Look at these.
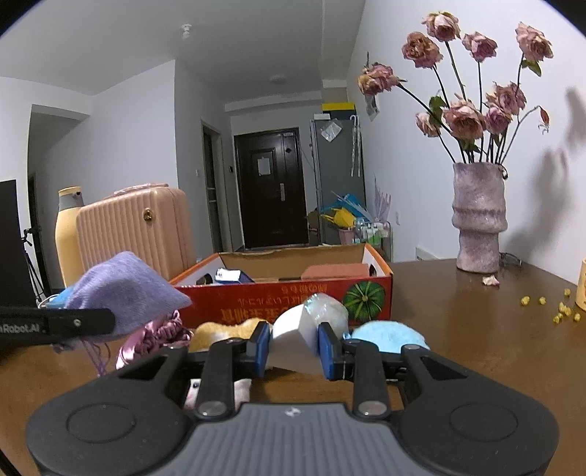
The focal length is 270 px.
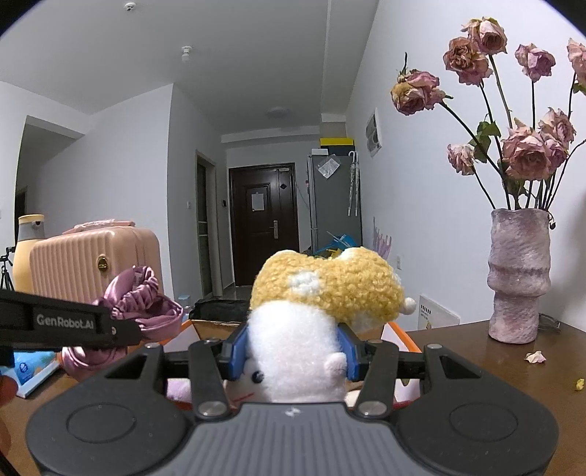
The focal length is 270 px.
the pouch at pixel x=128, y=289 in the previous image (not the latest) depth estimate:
18.5 centimetres
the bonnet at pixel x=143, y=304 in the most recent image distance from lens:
19.2 centimetres
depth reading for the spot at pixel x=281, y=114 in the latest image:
357.7 centimetres
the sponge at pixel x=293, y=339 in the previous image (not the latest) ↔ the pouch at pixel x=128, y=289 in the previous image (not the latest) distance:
14.3 centimetres
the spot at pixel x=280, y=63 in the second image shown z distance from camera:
222.9 centimetres
